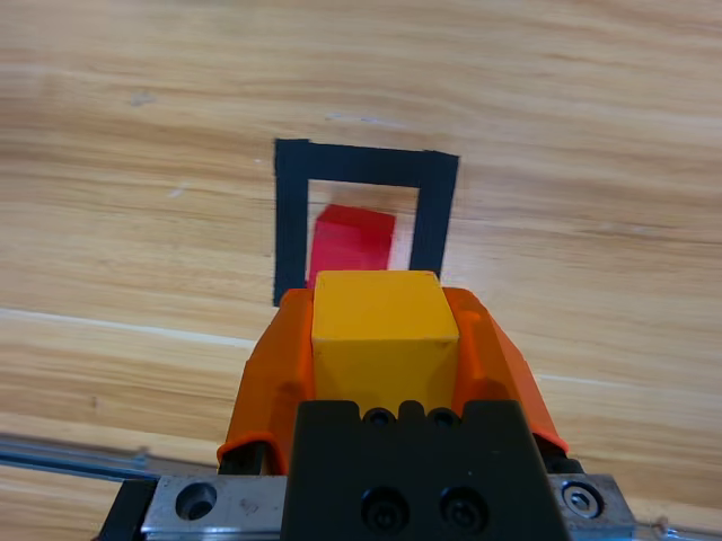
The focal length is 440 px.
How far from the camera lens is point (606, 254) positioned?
251 mm

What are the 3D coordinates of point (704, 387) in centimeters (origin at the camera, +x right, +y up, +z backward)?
(21.7, -6.8, -27.6)

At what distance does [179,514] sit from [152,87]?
237 mm

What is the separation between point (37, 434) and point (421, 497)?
15.54 inches

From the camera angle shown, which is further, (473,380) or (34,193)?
(34,193)

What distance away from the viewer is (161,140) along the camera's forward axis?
0.252 meters

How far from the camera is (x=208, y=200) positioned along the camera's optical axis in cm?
26.2

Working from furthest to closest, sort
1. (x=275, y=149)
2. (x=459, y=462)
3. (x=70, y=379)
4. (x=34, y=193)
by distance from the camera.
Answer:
(x=70, y=379), (x=34, y=193), (x=275, y=149), (x=459, y=462)

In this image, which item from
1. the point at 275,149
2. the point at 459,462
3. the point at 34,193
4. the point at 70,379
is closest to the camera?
the point at 459,462

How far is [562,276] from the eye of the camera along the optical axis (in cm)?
25.9

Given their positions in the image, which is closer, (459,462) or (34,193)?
(459,462)

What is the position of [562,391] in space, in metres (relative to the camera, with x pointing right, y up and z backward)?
(0.131, -0.073, -0.286)

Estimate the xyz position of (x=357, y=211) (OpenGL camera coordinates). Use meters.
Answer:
(-0.002, 0.040, -0.255)

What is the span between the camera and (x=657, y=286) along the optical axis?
255mm

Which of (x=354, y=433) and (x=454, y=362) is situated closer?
(x=354, y=433)

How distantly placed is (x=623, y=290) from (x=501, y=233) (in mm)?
81

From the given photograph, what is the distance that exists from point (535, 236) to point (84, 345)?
30.9 centimetres

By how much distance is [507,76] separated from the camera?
0.732 ft

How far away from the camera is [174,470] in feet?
1.098

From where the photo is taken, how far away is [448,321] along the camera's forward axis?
12.4cm

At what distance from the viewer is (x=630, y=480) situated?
30.7 cm

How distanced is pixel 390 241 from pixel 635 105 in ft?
0.466

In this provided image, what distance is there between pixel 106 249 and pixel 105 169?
0.051 meters
